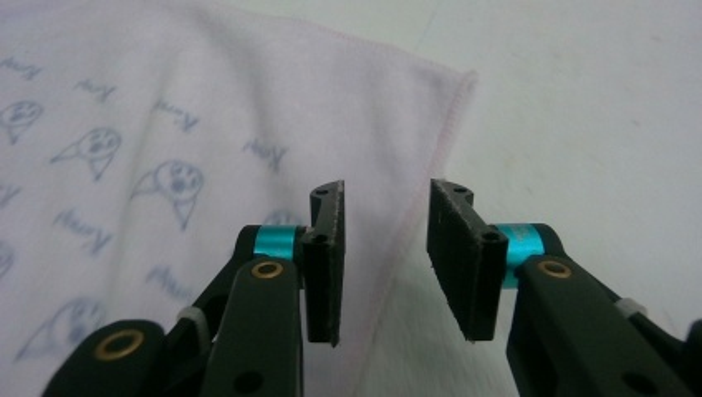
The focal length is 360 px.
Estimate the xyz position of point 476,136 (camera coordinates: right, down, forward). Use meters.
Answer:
(0.050, -0.025, 0.144)

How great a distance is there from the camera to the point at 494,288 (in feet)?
0.23

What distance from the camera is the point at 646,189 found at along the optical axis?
126 millimetres

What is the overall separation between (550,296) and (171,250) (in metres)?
0.12

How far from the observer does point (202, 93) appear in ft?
0.56

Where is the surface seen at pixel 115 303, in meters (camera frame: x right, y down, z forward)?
(-0.080, 0.036, 0.121)

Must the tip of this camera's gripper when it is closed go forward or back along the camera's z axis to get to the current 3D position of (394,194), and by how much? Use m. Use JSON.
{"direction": "forward", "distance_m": 0.021}

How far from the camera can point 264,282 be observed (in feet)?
0.22

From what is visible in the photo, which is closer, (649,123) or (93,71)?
(649,123)

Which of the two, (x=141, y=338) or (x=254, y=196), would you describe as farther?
(x=254, y=196)

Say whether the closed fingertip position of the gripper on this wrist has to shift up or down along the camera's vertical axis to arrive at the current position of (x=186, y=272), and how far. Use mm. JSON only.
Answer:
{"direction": "down", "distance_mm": 19}

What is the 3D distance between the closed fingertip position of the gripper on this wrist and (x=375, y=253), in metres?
0.02

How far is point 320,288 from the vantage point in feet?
0.24

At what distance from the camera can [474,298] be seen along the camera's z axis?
72 mm

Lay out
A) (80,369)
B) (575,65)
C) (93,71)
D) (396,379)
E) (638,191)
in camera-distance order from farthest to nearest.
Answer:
1. (93,71)
2. (575,65)
3. (638,191)
4. (396,379)
5. (80,369)

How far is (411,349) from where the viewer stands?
0.349ft

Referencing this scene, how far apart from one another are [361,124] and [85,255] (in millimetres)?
116

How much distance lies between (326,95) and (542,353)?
0.431 ft

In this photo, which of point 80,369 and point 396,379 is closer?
point 80,369

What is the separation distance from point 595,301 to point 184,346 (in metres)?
0.07

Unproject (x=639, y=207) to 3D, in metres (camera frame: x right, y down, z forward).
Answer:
(0.100, 0.003, 0.123)

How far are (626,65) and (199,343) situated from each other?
0.636 feet

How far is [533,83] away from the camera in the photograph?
0.15 m

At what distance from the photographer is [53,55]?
0.20m

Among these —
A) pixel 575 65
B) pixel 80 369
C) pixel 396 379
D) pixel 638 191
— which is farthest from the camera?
pixel 575 65

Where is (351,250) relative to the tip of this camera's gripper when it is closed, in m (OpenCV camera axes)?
(-0.008, 0.011, 0.011)

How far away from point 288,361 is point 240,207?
0.307 ft
